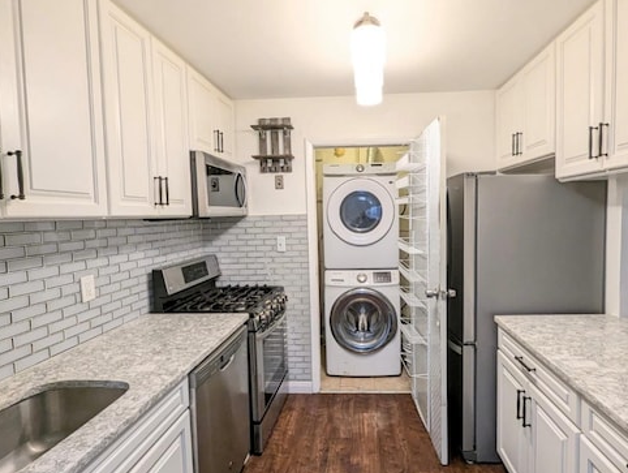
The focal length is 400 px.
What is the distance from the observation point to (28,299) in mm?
1623

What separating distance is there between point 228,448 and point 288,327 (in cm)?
128

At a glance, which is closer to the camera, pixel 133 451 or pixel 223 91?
pixel 133 451

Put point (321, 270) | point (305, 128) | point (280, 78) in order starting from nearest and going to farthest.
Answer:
point (280, 78), point (305, 128), point (321, 270)

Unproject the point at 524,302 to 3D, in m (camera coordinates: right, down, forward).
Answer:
(1.17, 0.37, 2.12)

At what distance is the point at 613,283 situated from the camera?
1.98 metres

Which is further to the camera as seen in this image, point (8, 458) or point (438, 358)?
point (438, 358)

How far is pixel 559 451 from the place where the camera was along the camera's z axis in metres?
1.45

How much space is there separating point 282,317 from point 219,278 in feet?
2.16

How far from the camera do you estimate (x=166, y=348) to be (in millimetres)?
1762

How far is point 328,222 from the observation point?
3497mm

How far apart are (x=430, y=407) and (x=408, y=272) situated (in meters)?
0.97

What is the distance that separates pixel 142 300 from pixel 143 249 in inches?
11.4

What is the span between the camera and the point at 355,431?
268cm

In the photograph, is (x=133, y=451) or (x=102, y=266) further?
(x=102, y=266)

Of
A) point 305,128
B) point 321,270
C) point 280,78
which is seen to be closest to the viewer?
point 280,78

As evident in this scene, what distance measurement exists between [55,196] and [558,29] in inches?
91.5

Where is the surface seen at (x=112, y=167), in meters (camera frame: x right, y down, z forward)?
(-0.81, -0.28, 1.68)

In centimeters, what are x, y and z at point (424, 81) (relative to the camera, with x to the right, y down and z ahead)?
(78, -109, 272)

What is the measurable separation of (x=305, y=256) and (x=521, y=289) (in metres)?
1.63

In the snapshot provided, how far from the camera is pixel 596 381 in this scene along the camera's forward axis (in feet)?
4.17

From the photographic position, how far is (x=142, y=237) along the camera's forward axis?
2.39m

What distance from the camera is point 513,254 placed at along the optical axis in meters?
2.11
